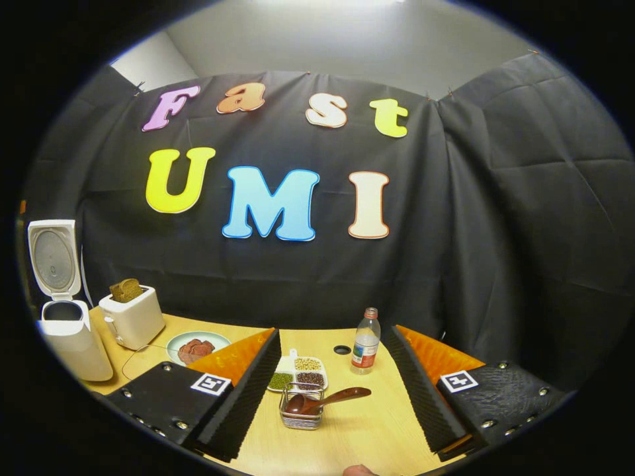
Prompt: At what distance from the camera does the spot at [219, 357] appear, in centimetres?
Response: Roughly 9 cm from the viewpoint.

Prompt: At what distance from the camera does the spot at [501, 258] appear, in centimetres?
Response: Roughly 54 cm from the viewpoint.

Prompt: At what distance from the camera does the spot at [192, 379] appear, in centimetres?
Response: Roughly 6 cm from the viewpoint.

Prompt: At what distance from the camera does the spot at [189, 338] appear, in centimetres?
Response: Roughly 52 cm from the viewpoint.

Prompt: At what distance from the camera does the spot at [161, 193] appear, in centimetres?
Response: Roughly 75 cm from the viewpoint.

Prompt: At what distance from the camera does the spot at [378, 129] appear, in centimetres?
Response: Roughly 89 cm from the viewpoint.

